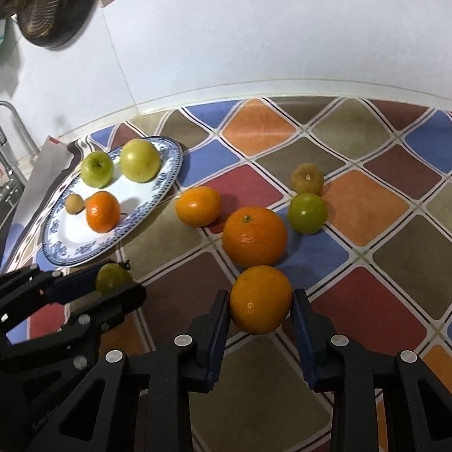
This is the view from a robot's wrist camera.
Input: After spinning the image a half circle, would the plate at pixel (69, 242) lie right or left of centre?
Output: right
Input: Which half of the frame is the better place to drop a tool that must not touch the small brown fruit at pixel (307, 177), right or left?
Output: left
